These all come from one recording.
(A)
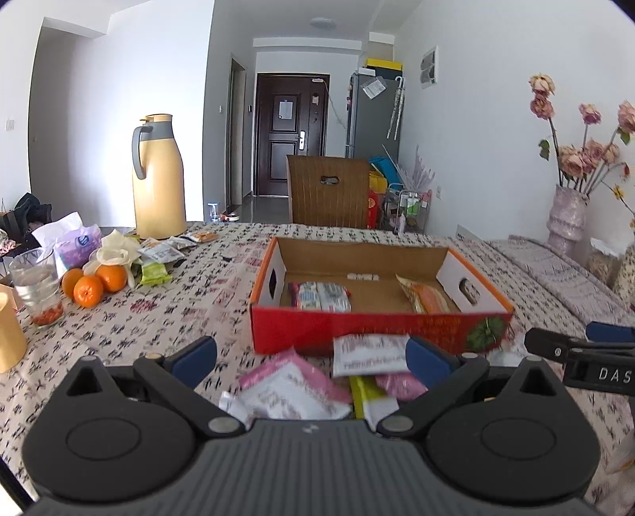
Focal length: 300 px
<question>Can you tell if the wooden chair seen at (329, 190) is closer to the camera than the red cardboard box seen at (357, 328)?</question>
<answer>no</answer>
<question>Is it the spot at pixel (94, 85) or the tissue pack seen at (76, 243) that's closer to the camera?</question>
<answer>the tissue pack seen at (76, 243)</answer>
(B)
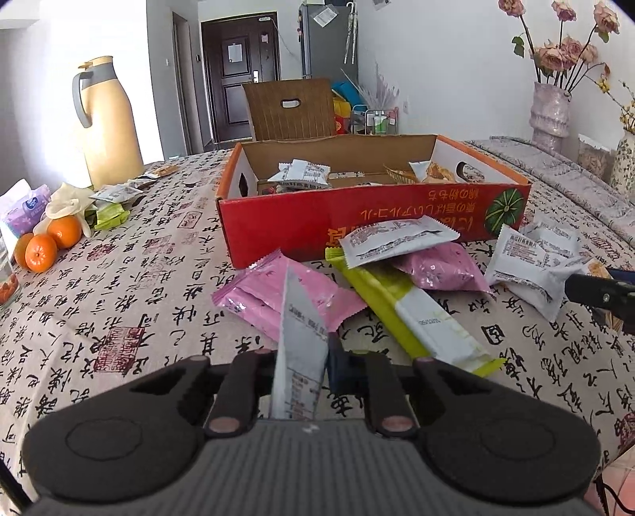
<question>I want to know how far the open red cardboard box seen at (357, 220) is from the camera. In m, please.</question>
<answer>0.25 meters</answer>
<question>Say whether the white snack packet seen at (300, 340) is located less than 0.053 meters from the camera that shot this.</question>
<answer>no</answer>
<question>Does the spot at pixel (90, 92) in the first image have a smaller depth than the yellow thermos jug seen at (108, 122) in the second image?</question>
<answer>no</answer>
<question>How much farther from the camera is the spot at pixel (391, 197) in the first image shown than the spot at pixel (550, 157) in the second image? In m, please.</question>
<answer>1.70 meters</answer>
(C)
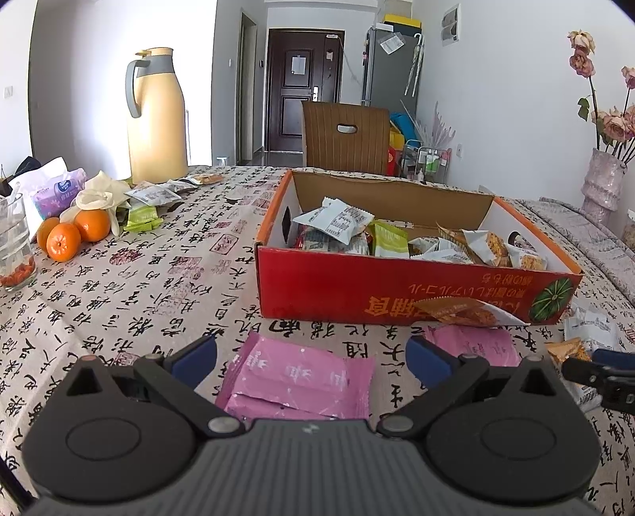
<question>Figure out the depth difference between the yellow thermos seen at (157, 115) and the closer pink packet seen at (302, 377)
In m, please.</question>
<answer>0.32 meters</answer>
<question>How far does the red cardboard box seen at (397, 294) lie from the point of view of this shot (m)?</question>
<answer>0.22 meters</answer>
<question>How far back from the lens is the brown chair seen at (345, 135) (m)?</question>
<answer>1.14 meters</answer>
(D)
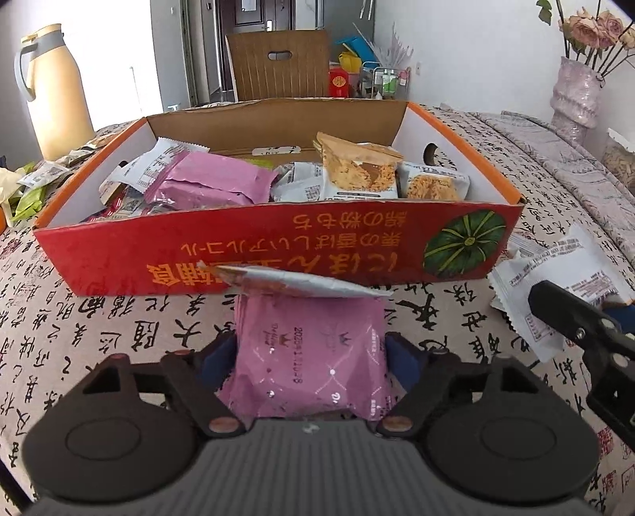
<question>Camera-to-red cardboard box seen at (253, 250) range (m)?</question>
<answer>0.16 meters</answer>
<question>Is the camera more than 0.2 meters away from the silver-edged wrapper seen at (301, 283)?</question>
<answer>no</answer>
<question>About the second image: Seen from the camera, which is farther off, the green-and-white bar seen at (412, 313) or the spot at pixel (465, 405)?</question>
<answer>the green-and-white bar seen at (412, 313)</answer>
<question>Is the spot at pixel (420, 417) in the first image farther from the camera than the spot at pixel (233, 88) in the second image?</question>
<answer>no</answer>
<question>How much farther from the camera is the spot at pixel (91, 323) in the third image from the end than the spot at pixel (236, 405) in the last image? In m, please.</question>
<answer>0.09 meters</answer>
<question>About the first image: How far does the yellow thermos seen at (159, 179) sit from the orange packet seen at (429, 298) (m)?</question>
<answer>0.62 meters</answer>
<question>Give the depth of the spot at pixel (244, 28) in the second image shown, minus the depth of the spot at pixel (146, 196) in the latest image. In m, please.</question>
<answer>3.16 meters</answer>
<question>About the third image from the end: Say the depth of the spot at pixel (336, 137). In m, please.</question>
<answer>0.41 meters</answer>
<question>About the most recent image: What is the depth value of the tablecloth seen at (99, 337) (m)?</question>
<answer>0.16 meters</answer>
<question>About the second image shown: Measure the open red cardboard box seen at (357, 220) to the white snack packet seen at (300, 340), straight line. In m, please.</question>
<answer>0.16 meters</answer>
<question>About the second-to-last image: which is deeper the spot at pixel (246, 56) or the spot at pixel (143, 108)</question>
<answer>the spot at pixel (246, 56)</answer>
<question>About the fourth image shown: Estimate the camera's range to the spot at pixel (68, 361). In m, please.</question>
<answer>0.14 meters</answer>
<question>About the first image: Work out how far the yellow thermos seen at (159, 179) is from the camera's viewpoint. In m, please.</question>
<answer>0.61 meters</answer>
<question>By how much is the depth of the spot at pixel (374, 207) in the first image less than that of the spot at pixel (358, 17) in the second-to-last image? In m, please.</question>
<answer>1.24 meters</answer>
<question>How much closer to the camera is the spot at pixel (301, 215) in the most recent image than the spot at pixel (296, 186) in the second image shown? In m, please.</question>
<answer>0.17 meters</answer>
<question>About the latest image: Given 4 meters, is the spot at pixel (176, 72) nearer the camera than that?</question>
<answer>yes</answer>
